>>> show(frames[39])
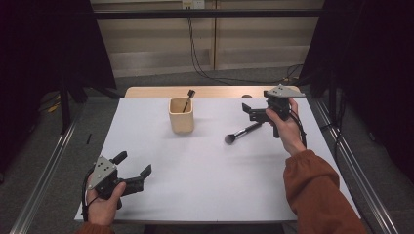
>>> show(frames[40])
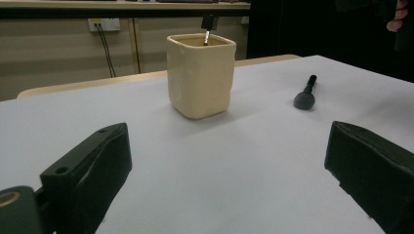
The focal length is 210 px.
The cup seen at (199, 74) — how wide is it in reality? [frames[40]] 9.5 cm
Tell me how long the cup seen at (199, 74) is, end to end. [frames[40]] 13.6 cm
